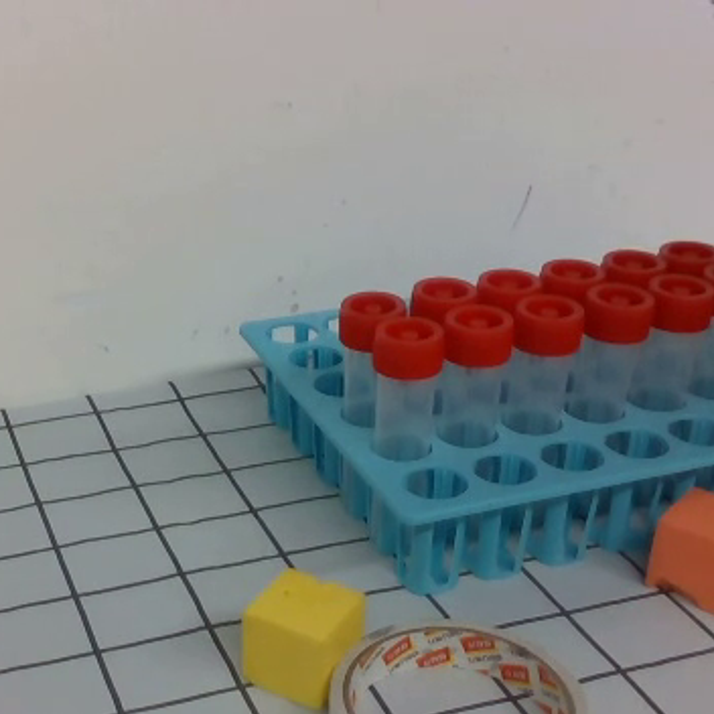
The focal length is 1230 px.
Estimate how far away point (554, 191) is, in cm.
72.4
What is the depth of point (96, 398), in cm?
68.7
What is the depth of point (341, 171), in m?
0.670
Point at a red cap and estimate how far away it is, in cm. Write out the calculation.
Pixel: (477, 329)
Opposite edges: (445, 335), (512, 335)
Span in pixels = 512 − 445 = 67 px
True span ≈ 2.7 cm
Distance = focal length × true span ÷ span in pixels = 1230 × 2.7 ÷ 67 = 49.6 cm
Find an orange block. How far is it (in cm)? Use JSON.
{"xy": [710, 538], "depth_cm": 50.6}
